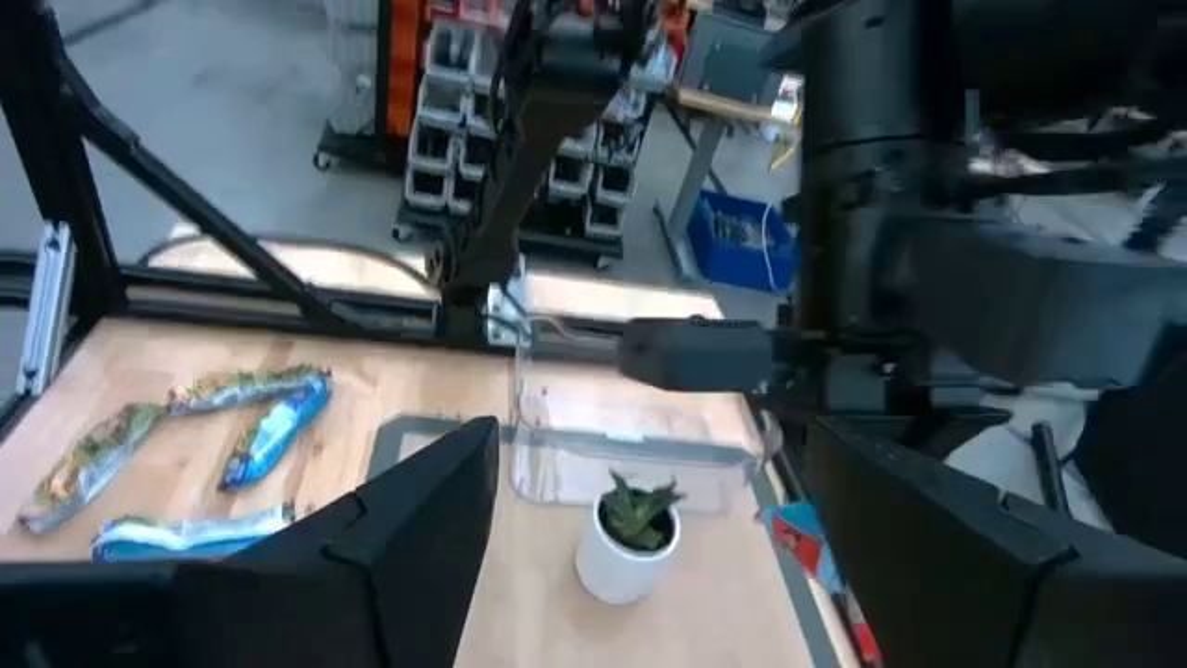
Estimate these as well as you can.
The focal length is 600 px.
How far apart are the small potted plant at <633, 529> and the plant pot at <620, 572> in real space, point to point, in centimetres? Roughly 3.5 cm.
How much length does the small potted plant at <633, 529> have, in centimetres? Looks like 10.2 cm.
The small potted plant at <633, 529> is how far from the camera, in centimetres? Maybe 48.6 cm.
narrower than 20 cm, the small potted plant at <633, 529>? Answer yes or no. yes
Edge to edge, how wide is the printed wrapper at <88, 464>, in centimetres? 3.6 cm wide.
